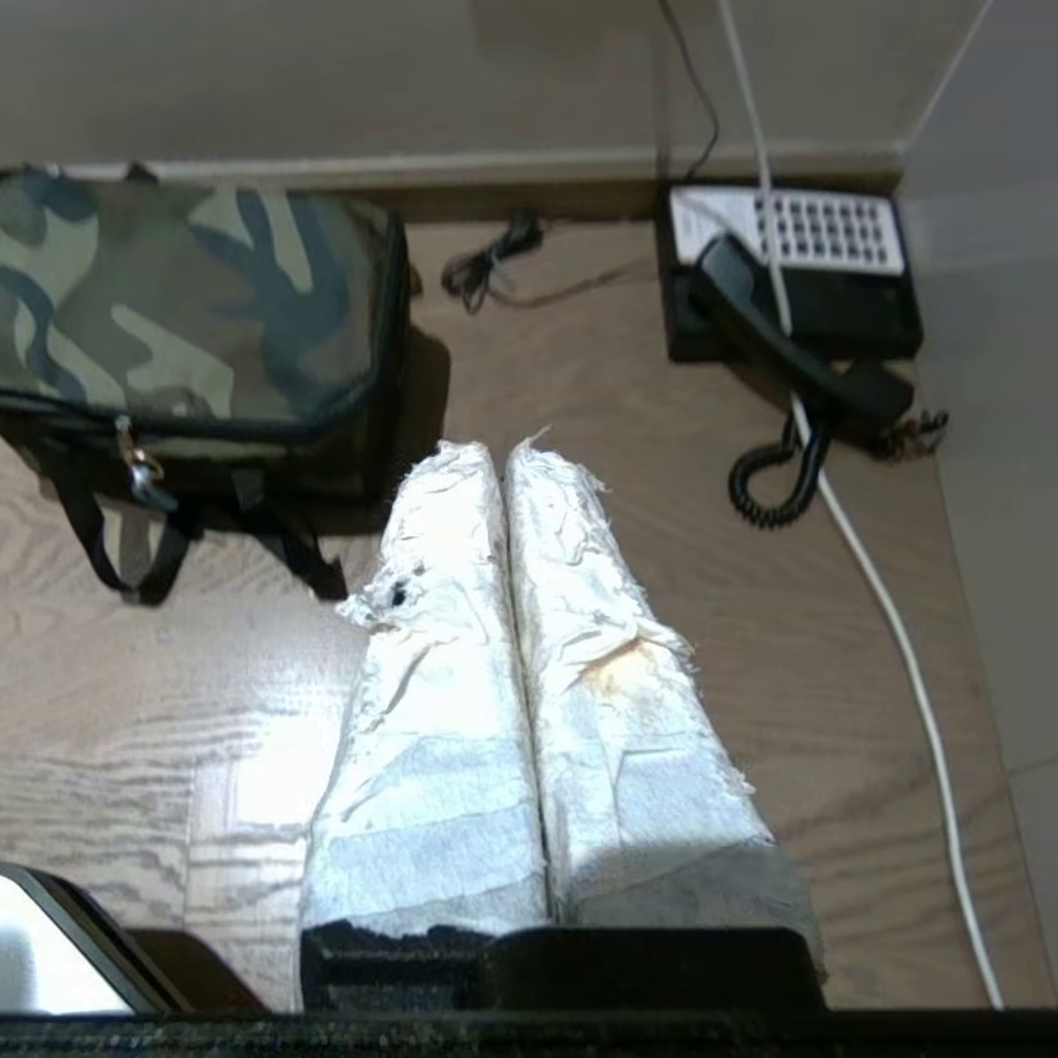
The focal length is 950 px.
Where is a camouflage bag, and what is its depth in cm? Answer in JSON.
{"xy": [177, 310], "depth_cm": 65.9}
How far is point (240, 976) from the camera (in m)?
0.66
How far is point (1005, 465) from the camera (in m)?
0.68
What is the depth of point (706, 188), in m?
0.83
